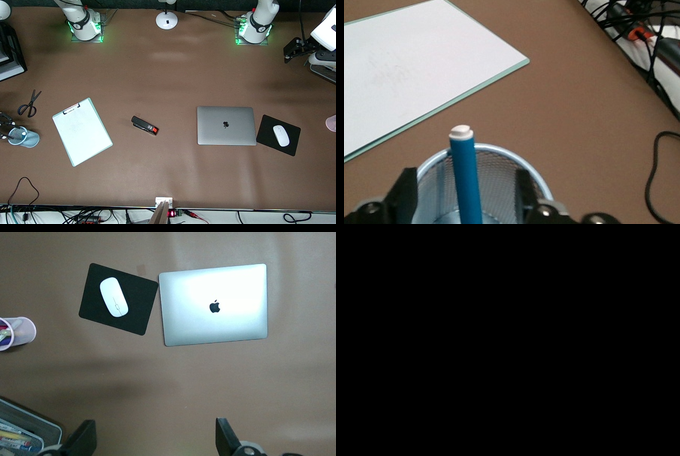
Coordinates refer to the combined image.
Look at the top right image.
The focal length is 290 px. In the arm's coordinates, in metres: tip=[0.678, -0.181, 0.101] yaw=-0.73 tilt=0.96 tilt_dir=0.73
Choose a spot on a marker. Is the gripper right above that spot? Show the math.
Marker: pixel (468, 198)
Spot straight below the gripper: (465, 198)
Offset right in the picture ≈ 0.002 m
Offset up in the picture ≈ 0.001 m
Picture right, in the arm's axes = (cos(yaw), sin(yaw)) = (cos(-0.73), sin(-0.73)) = (0.745, -0.667)
Picture up, in the arm's axes = (-sin(yaw), cos(yaw)) = (0.667, 0.745)
Move = offset right * picture right + offset up * picture up = 0.002 * (0.745, -0.667) + 0.001 * (0.667, 0.745) = (0.002, -0.001) m
Goal = tip + move = (0.678, -0.181) + (0.002, -0.001) = (0.680, -0.182) m
Distance to move = sqrt(0.002^2 + (-0.001)^2) = 0.002 m
Lined up (within 0.02 m)? 0.002 < 0.02, so yes
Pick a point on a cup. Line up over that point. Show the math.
Cup: pixel (497, 158)
Spot straight below the gripper: (465, 198)
Offset right in the picture ≈ 0.021 m
Offset up in the picture ≈ 0.029 m
Picture right, in the arm's axes = (cos(yaw), sin(yaw)) = (cos(-0.73), sin(-0.73)) = (0.745, -0.667)
Picture up, in the arm's axes = (-sin(yaw), cos(yaw)) = (0.667, 0.745)
Move = offset right * picture right + offset up * picture up = 0.021 * (0.745, -0.667) + 0.029 * (0.667, 0.745) = (0.035, 0.008) m
Goal = tip + move = (0.678, -0.181) + (0.035, 0.008) = (0.713, -0.173) m
Distance to move = sqrt(0.035^2 + 0.008^2) = 0.036 m
Lined up before the move (within 0.02 m)? 0.036 >= 0.02, so no
